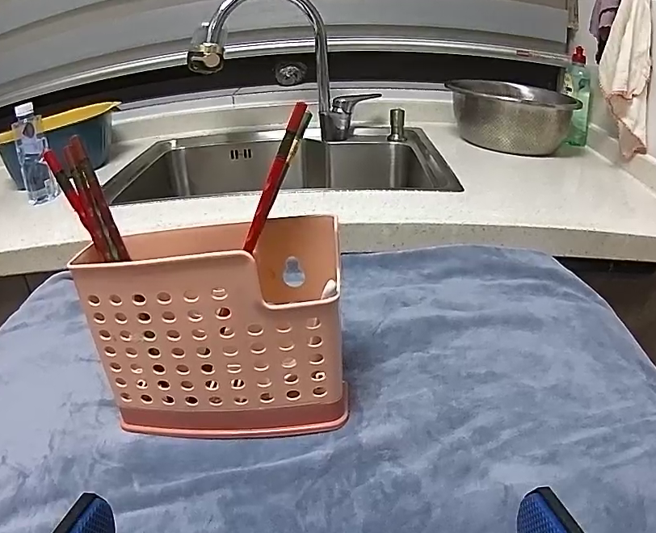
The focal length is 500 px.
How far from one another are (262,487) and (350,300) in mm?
241

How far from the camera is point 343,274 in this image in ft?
1.820

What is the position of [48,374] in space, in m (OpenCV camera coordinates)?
(-0.279, 0.097, 0.435)

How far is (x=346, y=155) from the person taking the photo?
100.1cm

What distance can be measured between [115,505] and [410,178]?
78.2cm

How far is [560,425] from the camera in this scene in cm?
34.0

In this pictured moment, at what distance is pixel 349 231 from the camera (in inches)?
23.24

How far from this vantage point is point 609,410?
0.351 meters

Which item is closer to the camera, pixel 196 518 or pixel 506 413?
pixel 196 518

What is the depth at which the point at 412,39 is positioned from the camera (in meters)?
1.048

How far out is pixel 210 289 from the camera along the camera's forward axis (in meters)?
0.307

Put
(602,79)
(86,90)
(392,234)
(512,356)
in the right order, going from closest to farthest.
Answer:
(512,356) < (392,234) < (602,79) < (86,90)

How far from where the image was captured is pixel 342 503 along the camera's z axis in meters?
0.290

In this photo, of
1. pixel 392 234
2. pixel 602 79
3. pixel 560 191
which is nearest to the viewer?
pixel 392 234

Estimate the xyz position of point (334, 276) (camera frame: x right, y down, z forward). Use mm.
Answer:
(5, 7, 345)

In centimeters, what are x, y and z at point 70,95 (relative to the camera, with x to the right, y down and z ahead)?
(-64.4, -46.6, 111.6)

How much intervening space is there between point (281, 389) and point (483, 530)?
0.547 ft

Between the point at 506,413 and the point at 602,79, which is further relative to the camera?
the point at 602,79

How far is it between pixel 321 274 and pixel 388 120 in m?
0.804

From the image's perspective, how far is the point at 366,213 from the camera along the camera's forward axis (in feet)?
2.006

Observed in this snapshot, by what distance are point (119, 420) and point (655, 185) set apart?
0.868m

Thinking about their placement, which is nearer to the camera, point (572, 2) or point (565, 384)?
point (565, 384)

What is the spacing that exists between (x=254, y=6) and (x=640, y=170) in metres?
0.860
